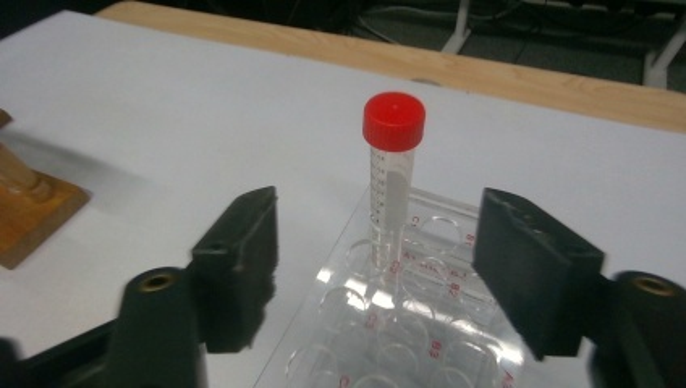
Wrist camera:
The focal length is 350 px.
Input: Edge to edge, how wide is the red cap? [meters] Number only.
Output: 0.019
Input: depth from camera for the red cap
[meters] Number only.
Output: 0.116
